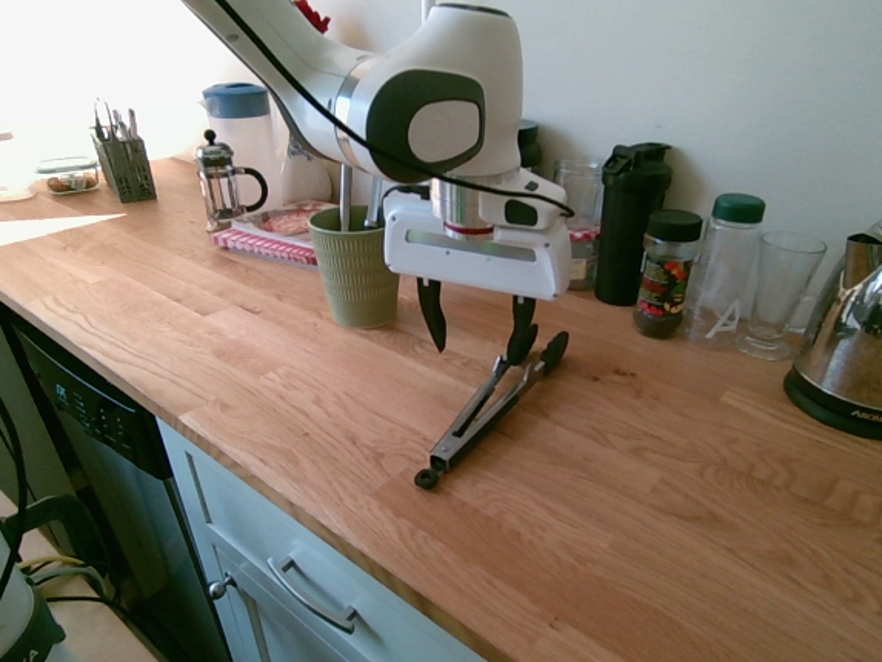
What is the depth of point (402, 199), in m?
0.63
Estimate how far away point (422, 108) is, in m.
0.46
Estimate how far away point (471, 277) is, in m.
0.63
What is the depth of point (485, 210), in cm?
56.1
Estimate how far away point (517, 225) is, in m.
0.56
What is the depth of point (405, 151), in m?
0.47
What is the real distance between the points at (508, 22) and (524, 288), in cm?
23.4
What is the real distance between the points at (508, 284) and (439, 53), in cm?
22.4
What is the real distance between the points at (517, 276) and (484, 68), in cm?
19.3
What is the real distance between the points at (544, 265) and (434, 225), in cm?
11.9
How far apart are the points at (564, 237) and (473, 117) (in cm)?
14.7
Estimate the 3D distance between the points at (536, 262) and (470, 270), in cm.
7.3
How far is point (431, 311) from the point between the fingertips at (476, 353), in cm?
7.1
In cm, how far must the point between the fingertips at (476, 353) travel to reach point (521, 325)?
7.8
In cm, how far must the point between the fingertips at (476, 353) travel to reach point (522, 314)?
8.9
